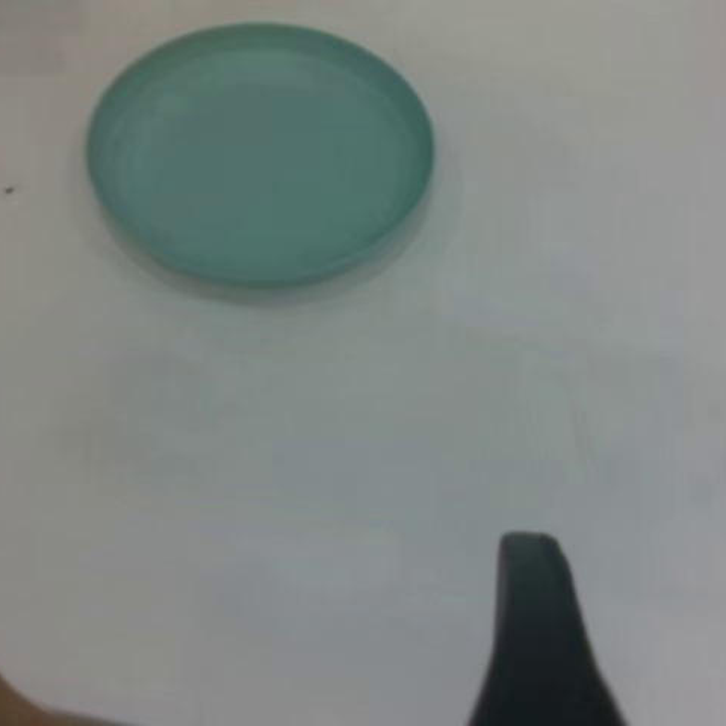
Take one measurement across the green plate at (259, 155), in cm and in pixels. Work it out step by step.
Actual size ≈ 20.5 cm
Edge pixels: (88, 155), (433, 155)
Apparent size = 433 - 88 = 345 px
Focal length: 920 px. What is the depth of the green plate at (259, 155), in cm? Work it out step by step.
Depth = focal length × actual size / apparent size = 920 × 20.5 / 345 = 54.7 cm
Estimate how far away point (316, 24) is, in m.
0.631
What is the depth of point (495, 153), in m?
0.580
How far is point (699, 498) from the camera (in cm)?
46.8
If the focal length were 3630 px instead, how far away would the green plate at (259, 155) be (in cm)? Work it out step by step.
Depth = focal length × actual size / apparent size = 3630 × 20.5 / 345 = 215.7 cm
